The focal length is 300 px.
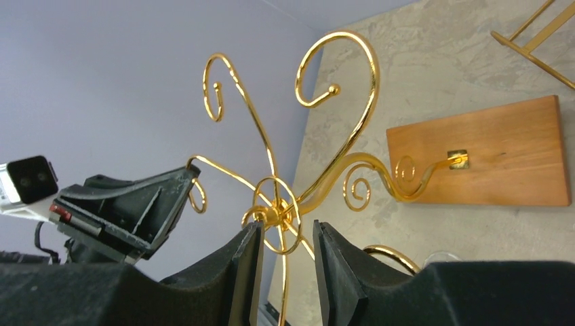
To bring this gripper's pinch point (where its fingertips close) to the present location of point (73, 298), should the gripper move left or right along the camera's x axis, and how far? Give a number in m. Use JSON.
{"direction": "left", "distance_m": 0.021}

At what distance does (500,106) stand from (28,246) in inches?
30.38

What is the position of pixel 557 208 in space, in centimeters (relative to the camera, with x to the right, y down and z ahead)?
(29.9, 4.8, 32.8)

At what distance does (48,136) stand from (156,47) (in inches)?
9.72

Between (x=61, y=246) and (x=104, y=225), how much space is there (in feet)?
1.198

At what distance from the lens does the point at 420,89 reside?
1.631 feet

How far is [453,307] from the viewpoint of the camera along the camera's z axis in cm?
3.4

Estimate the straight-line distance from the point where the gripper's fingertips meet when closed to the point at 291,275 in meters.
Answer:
0.590

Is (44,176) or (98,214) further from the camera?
(44,176)

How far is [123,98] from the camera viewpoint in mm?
551

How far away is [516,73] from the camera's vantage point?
383 mm

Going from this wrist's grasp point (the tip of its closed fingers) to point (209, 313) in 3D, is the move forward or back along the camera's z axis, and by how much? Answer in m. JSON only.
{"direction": "back", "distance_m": 0.087}

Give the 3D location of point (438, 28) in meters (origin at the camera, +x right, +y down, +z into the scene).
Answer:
(0.244, -0.229, 0.487)

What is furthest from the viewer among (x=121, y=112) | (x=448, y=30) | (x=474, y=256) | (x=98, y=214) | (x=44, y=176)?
(x=121, y=112)

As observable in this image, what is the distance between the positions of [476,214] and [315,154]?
14.61 inches

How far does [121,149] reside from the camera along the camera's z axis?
1.840 feet

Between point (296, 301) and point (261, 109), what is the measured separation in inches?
17.85

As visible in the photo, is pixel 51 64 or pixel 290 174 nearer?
pixel 51 64

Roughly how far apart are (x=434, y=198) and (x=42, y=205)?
472 mm

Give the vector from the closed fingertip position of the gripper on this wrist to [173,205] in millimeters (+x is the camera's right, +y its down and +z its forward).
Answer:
(-112, 2, 137)

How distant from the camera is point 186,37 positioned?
1.946ft

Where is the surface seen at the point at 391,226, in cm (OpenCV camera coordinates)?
(16.8, 10.2, 49.9)

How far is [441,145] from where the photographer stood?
43.0cm

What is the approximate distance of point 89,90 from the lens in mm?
521

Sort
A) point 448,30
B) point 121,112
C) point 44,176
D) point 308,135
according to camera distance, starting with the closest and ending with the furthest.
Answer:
point 44,176, point 448,30, point 121,112, point 308,135

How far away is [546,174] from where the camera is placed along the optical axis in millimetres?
326

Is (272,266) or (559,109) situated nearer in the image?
(559,109)
